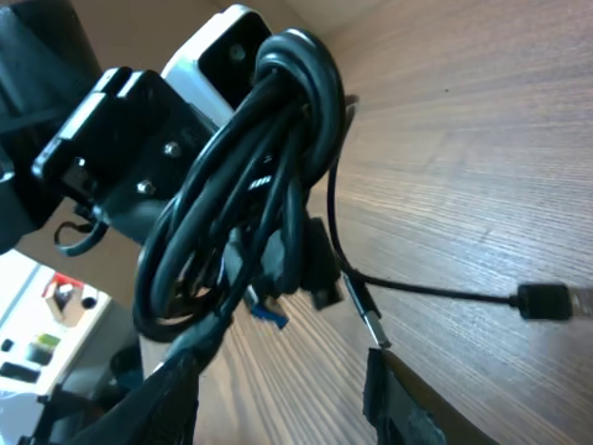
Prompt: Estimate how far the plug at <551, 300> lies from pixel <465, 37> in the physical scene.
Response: 34.3cm.

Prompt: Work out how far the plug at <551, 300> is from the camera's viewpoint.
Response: 23.8cm.

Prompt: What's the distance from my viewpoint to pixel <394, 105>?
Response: 50.2cm.

